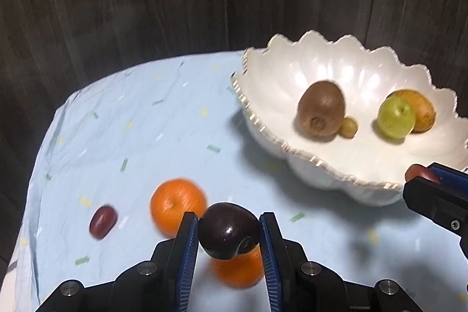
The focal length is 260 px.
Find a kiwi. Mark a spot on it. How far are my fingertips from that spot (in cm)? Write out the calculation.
Where the fingertips would meet: at (228, 221), depth ~ 13.1 cm
Kiwi: at (322, 103), depth ~ 24.8 cm
Ahead = object depth - fingertip depth = 24.8 - 13.1 = 11.7 cm
Right of the fingertips ~ 9.5 cm
Down from the fingertips ~ -8.5 cm
Distance = sqrt(ahead**2 + right**2 + down**2) = sqrt(11.7**2 + 9.5**2 + (-8.5)**2) = 17.3 cm
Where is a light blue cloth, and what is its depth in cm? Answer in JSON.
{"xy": [150, 124], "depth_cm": 31.3}
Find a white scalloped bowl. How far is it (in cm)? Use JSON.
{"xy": [367, 166], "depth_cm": 24.7}
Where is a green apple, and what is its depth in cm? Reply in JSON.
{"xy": [395, 114], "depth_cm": 24.7}
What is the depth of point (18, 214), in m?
0.43
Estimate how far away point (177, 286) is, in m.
0.07
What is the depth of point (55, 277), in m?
0.17
